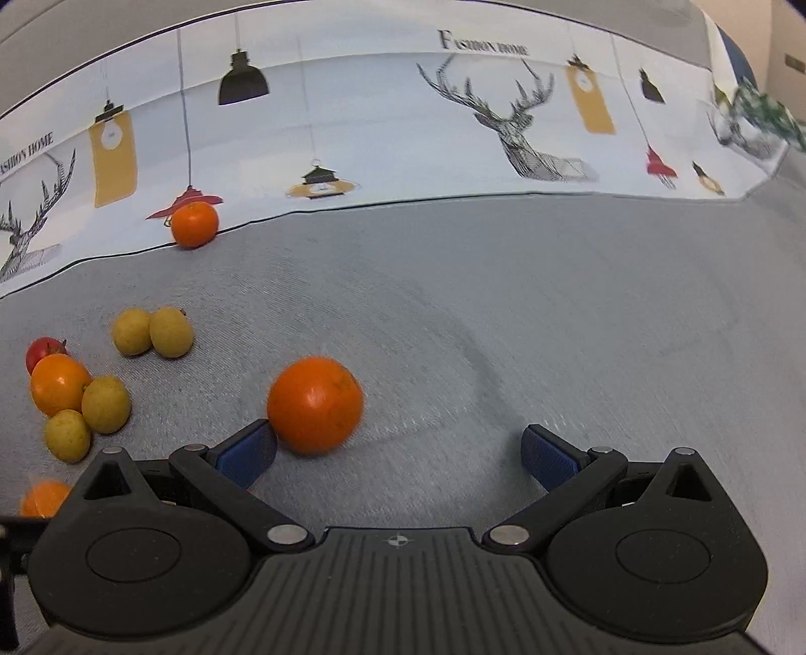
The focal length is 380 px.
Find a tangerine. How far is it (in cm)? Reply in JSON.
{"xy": [315, 405], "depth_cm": 12.7}
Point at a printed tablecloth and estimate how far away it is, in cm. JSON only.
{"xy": [403, 126], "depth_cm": 36.5}
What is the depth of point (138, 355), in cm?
17.1
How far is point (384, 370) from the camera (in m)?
0.17
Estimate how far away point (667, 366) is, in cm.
17.2
